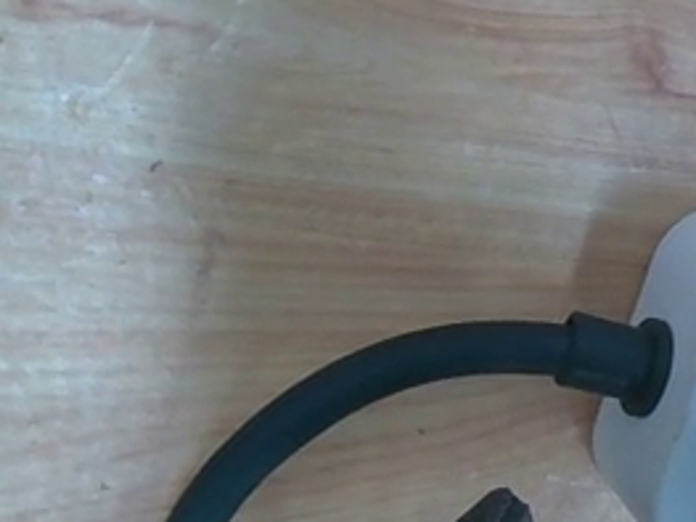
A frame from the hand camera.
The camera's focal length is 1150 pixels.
- distance camera the spot at x=602, y=38
A rough figure will do.
- 15 cm
- camera to the spot at x=337, y=56 distance pls
A rough figure will do.
- 15 cm
- Range to the spot at x=461, y=152? A rough figure will do.
- 16 cm
- Give me the direct distance from the spot at x=414, y=83 to the spot at x=461, y=152. A rough figure will do.
- 1 cm
- From where this photo was taken, how far away is the spot at x=535, y=245? A rough figure will do.
- 16 cm
